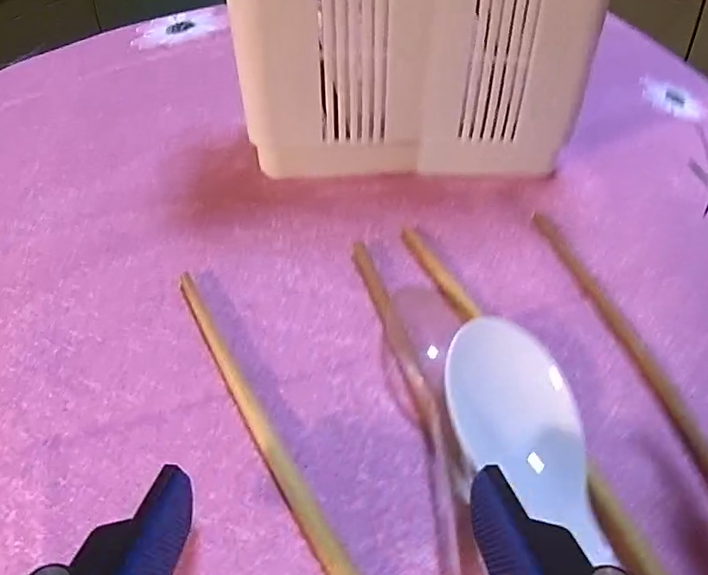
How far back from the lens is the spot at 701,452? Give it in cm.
13.9cm
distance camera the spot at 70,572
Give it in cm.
6.9cm
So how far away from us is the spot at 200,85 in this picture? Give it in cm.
28.3cm
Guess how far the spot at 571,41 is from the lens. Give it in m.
0.170m
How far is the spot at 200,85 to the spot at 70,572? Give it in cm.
27.3cm
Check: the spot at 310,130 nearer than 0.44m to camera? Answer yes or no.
yes
